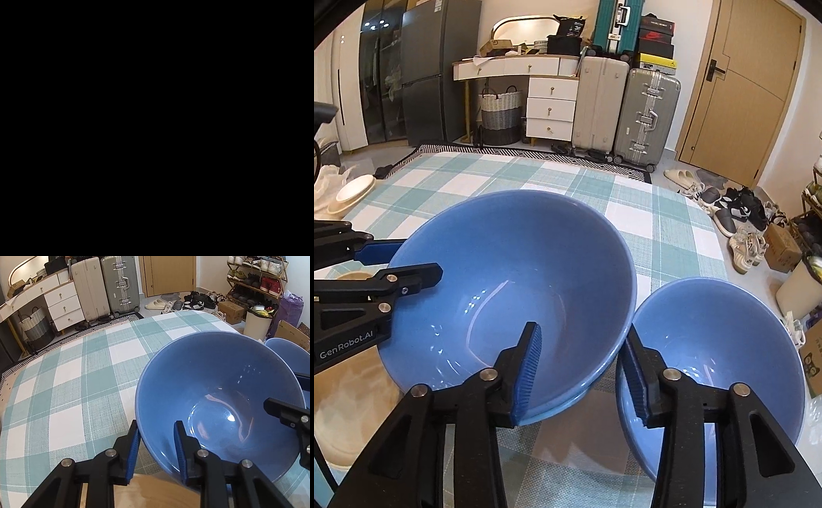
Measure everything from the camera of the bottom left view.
Are the camera and the checked tablecloth near 65,384 separated by more than 0.55 m? (yes/no) no
Now find how far pixel 272,381 is from the big blue bowl near 219,399. Answer in a sentence. The distance from the big blue bowl near 219,399 to pixel 272,381 is 0.079 m.
Distance of the big blue bowl near 219,399 from the lens? Answer in a sentence. In camera coordinates, the big blue bowl near 219,399 has a depth of 0.192 m.
